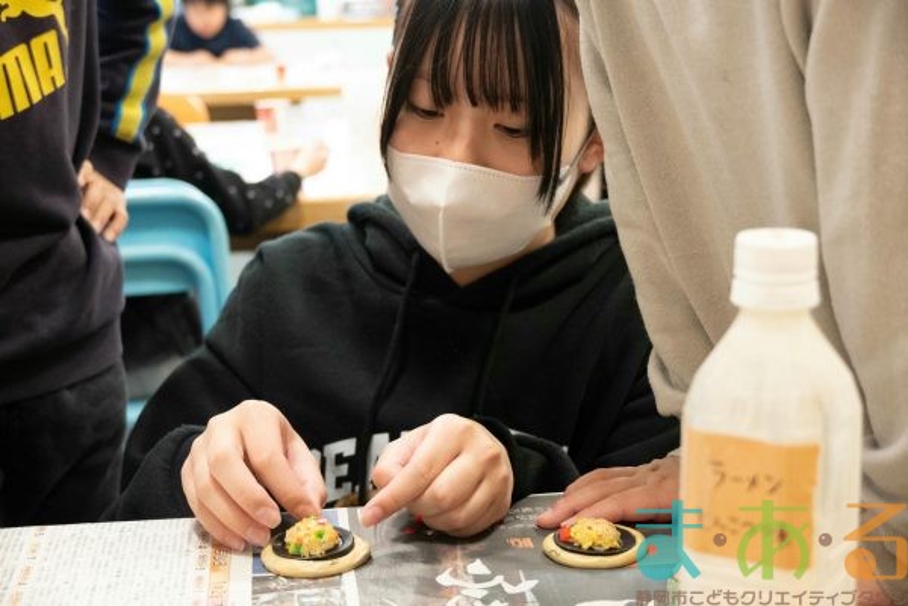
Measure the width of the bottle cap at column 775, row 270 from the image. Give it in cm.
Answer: 3.6 cm
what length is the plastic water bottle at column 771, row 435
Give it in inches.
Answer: 6.7 in
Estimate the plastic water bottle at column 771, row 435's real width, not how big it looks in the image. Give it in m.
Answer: 0.081 m
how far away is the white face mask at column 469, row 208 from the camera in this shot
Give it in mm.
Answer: 1375 mm
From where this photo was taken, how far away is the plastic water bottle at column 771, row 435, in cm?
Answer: 84.2 cm
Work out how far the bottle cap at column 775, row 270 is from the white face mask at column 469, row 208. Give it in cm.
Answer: 57.0 cm
